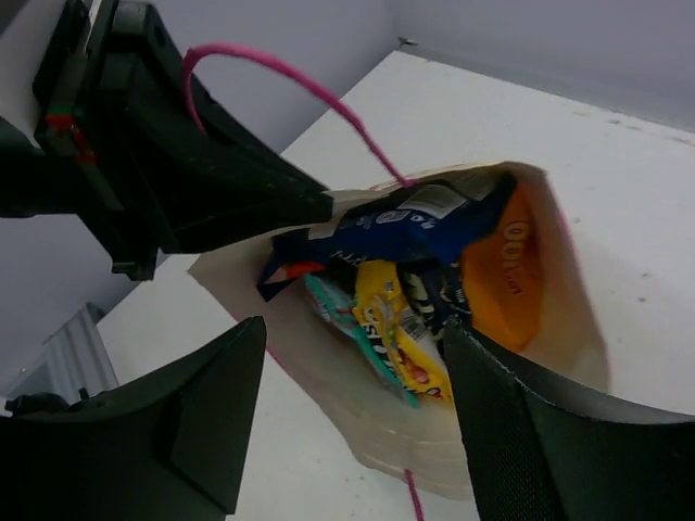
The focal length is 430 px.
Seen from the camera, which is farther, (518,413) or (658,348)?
(658,348)

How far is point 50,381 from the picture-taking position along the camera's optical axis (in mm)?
650

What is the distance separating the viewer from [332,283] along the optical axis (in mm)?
315

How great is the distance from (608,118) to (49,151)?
579 mm

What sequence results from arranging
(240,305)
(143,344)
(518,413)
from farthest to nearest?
(143,344) → (240,305) → (518,413)

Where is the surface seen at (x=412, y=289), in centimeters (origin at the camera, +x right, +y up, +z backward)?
(3.8, -1.5, -29.4)

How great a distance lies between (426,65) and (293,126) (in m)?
0.253

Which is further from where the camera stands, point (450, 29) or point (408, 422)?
point (450, 29)

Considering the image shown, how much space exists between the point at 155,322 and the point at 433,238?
21.48 inches

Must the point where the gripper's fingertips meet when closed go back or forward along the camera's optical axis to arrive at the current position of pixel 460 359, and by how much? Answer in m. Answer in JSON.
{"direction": "back", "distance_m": 0.024}

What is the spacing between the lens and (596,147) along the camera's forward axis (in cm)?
50.3

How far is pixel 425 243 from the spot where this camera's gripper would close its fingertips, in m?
0.085

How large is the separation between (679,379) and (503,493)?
0.357 m

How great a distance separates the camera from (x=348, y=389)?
0.999 ft

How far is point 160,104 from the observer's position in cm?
15.2

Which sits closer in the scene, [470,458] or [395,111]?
[470,458]

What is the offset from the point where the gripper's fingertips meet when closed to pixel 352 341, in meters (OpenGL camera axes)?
(-0.002, -0.040, -0.187)

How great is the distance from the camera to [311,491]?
1.373 ft

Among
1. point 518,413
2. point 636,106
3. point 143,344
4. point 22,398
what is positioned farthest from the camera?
point 143,344

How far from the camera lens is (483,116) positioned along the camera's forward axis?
60.0cm

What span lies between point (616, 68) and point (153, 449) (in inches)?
25.20

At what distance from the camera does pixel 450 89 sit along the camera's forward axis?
0.658m

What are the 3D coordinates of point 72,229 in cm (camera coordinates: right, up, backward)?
(-42.6, 5.7, -63.4)

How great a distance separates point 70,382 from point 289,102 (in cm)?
56.8

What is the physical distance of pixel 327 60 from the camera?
2.463 feet

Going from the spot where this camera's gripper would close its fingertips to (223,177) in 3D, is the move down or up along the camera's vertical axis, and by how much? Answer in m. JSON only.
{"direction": "up", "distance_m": 0.055}

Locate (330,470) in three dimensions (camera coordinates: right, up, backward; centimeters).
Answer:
(-2.5, -20.2, -42.2)
